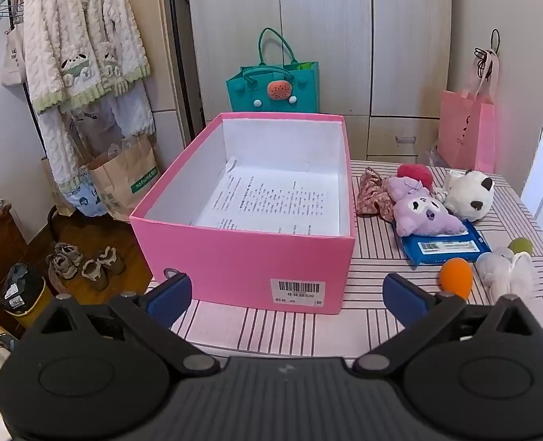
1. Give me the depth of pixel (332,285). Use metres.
Roughly 0.256 metres.
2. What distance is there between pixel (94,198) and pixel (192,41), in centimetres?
Roughly 83.5 centimetres.
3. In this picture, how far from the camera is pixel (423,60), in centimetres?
Roughly 96.8 centimetres.
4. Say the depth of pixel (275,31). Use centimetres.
Roughly 93.9 centimetres.
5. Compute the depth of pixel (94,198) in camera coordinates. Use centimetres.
Roughly 123.5 centimetres.
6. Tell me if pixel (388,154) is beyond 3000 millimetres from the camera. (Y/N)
N.
